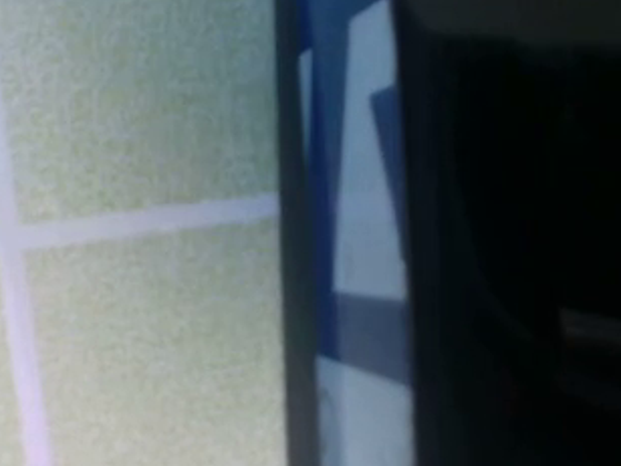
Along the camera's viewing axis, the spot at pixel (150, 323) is 132 mm out.
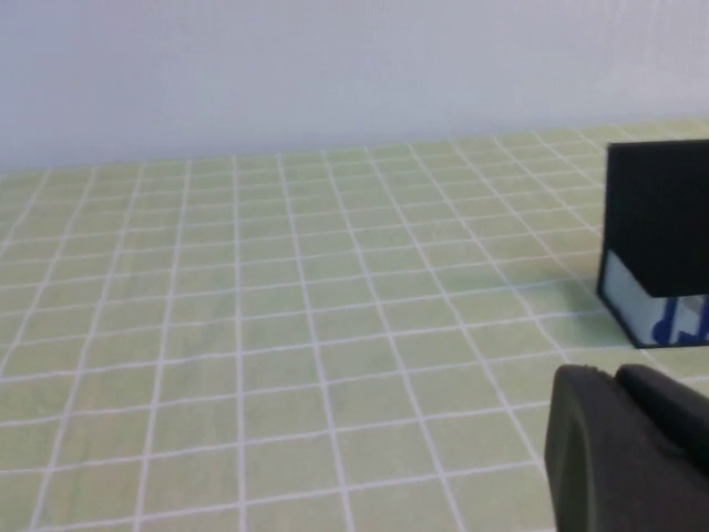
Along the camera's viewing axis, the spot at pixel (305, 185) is 655 mm out.
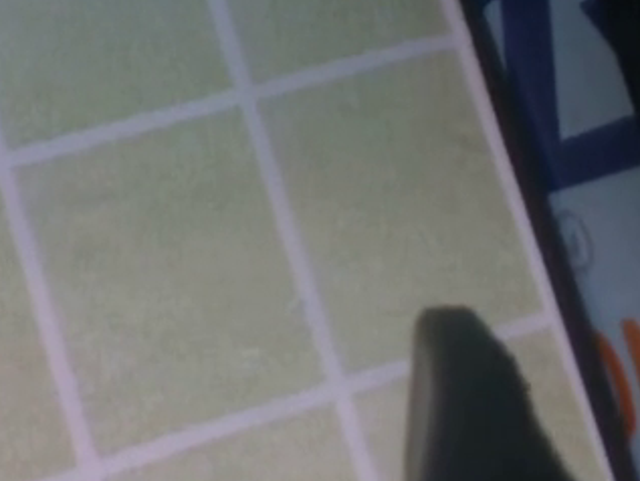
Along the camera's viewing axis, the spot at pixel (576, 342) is 204 mm out.
